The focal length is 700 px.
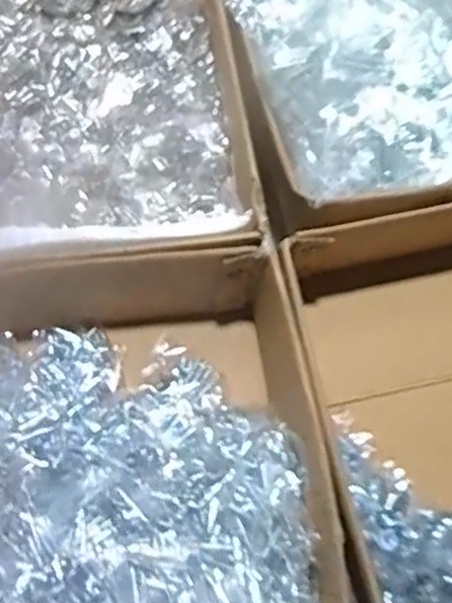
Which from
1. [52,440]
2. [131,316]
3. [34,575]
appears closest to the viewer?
[34,575]

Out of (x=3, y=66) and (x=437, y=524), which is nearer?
(x=437, y=524)

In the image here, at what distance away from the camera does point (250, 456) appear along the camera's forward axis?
0.542 meters

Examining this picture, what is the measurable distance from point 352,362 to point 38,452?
277 millimetres

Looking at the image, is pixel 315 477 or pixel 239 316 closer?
pixel 315 477

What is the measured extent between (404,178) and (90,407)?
324mm

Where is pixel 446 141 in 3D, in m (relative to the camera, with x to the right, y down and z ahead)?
(0.184, -0.134, 0.581)

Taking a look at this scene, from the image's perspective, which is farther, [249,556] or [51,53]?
[51,53]

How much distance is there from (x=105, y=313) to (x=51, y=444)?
0.391 ft

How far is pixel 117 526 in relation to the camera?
1.722 ft

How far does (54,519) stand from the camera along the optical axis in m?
0.527

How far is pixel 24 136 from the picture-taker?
0.649 m

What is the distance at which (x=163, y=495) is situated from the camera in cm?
52.8

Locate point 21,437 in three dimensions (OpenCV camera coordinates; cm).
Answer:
(-15.7, 10.4, 53.8)

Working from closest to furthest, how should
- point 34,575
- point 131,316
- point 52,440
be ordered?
point 34,575
point 52,440
point 131,316

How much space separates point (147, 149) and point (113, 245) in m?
0.159

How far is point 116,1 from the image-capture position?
64.1 centimetres

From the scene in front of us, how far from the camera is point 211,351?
2.031 feet

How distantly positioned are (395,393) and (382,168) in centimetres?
19.5

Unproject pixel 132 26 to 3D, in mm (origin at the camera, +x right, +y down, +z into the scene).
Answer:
(-89, -261, 641)

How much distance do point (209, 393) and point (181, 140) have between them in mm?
234

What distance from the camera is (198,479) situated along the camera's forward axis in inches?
20.92

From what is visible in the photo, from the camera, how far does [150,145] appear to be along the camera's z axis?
643 mm
